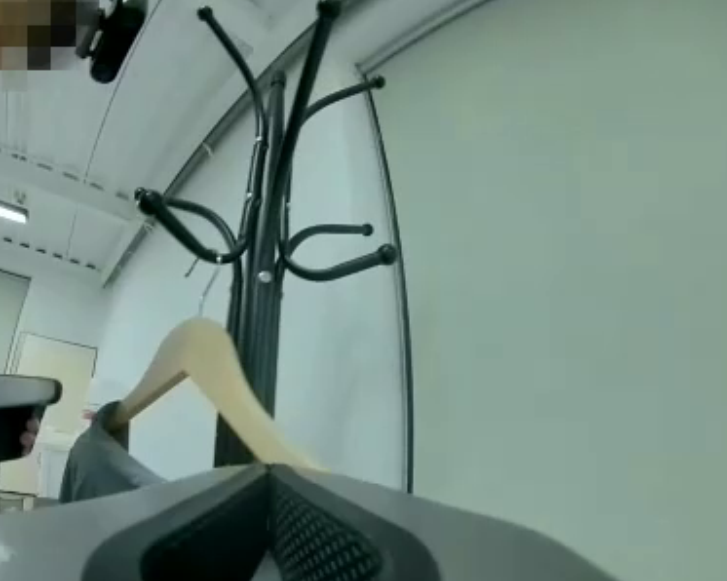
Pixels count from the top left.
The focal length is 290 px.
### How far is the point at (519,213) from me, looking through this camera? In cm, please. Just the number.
69.2

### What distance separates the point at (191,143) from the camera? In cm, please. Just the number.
160.0

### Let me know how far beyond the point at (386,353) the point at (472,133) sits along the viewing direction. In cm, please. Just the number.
14.0

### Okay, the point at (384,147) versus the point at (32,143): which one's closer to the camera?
point at (384,147)

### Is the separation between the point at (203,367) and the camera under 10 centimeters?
nope

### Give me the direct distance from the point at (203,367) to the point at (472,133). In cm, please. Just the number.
92.7

